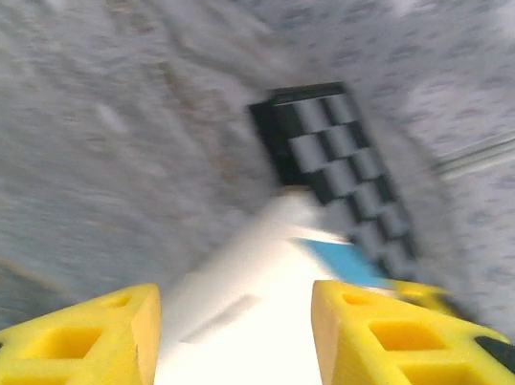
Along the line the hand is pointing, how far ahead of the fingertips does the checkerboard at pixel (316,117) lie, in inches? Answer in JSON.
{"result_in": 14.2}

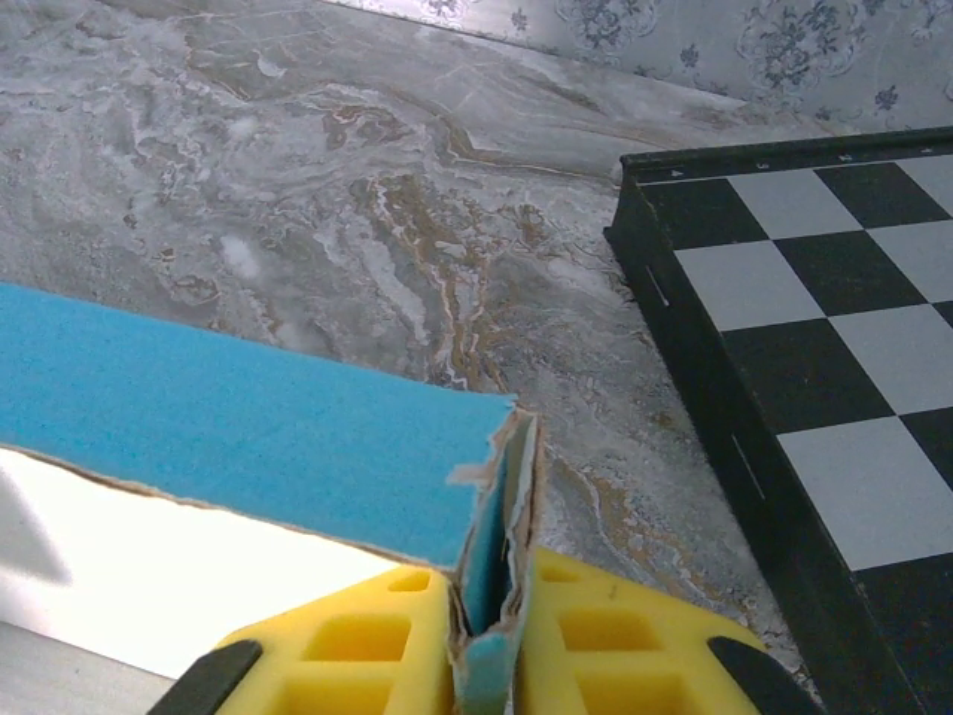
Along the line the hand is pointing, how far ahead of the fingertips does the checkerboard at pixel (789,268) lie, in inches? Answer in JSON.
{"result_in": 5.3}

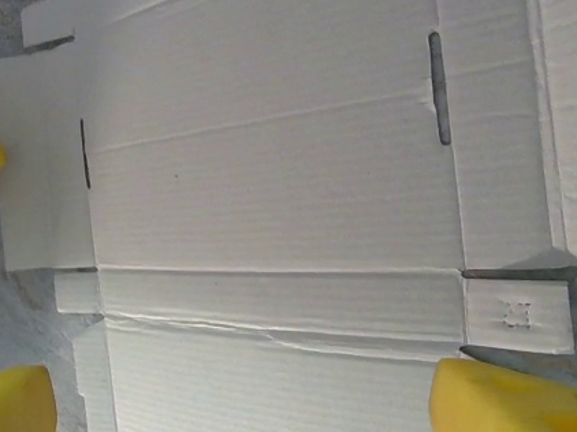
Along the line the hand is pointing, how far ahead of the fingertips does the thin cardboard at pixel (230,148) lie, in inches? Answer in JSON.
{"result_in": 6.2}

